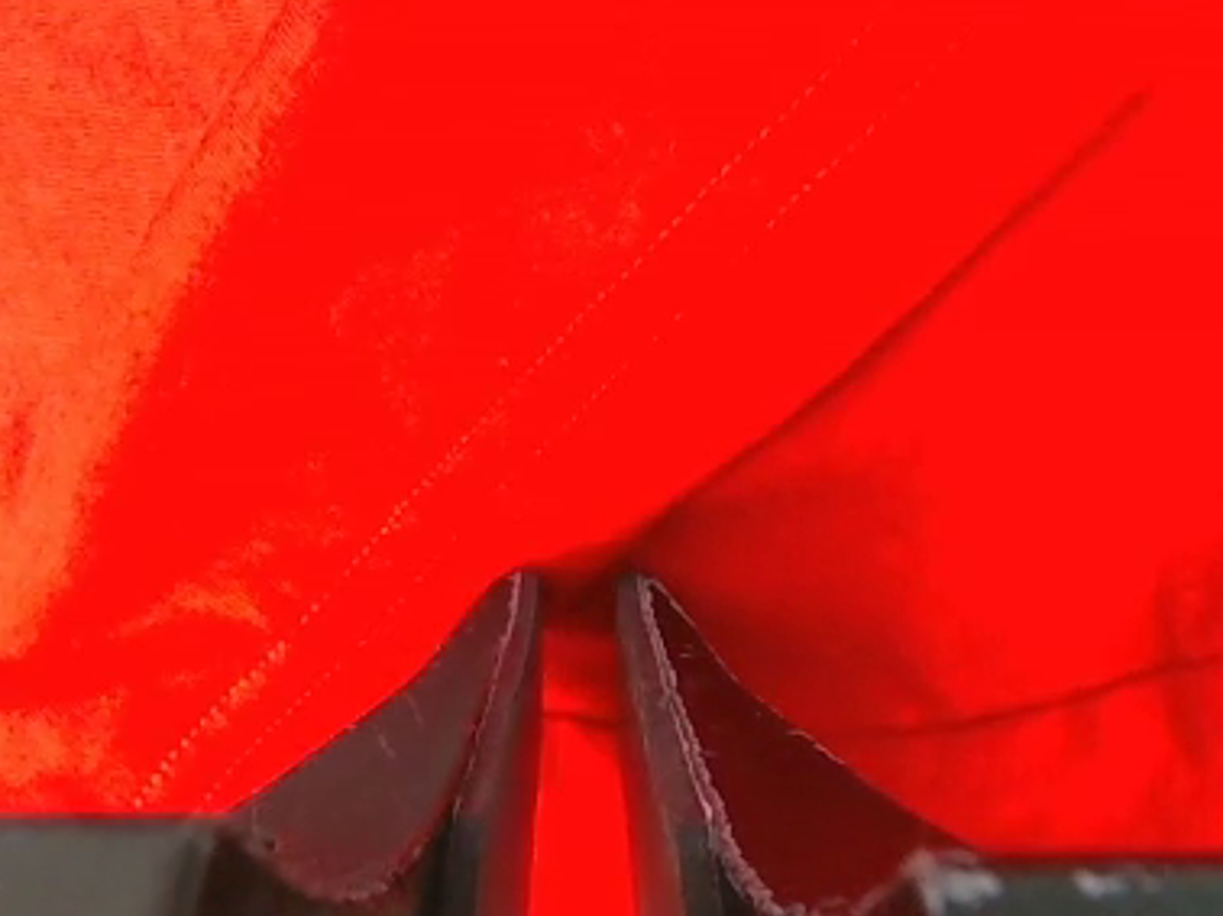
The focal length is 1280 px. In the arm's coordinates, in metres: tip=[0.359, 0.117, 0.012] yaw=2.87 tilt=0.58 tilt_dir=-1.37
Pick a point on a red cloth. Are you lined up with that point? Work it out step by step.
Red cloth: at (933, 160)
Spot straight below the gripper: (576, 610)
Offset right in the image ~ 0.036 m
Offset up in the image ~ 0.054 m
Image right, in the arm's axes = (cos(yaw), sin(yaw)) = (cos(2.87), sin(2.87)) = (-0.963, 0.268)
Image up, in the arm's axes = (-sin(yaw), cos(yaw)) = (-0.268, -0.963)
Move = offset right * image right + offset up * image up = 0.036 * (-0.963, 0.268) + 0.054 * (-0.268, -0.963) = (-0.049, -0.042) m
New position = tip + move = (0.359, 0.117) + (-0.049, -0.042) = (0.310, 0.075) m
Distance to move = sqrt((-0.049)**2 + (-0.042)**2) = 0.065 m
Lined up (within 0.02 m)? 0.065 >= 0.02, so no
